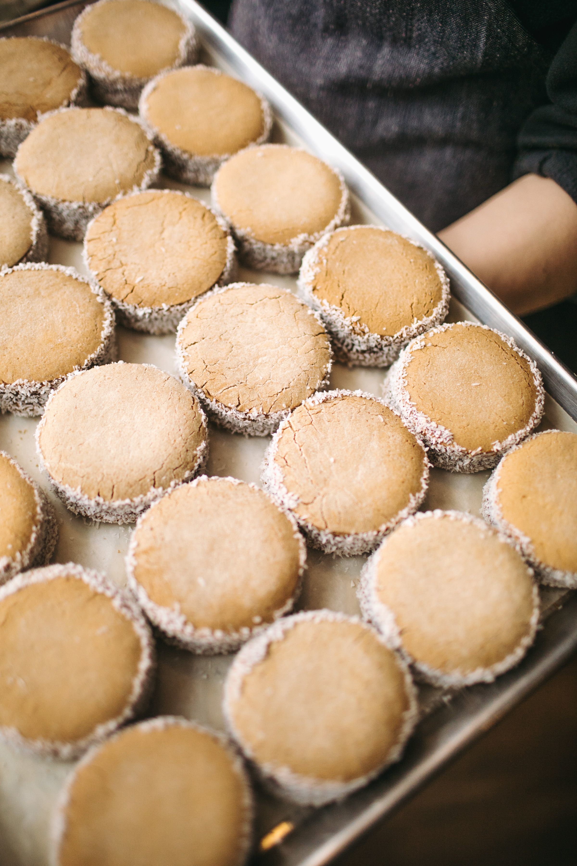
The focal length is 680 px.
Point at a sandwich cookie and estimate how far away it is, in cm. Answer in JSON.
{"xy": [319, 706], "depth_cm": 24.1}
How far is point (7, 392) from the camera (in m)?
0.308
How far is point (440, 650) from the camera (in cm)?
25.7
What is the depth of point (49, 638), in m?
0.249
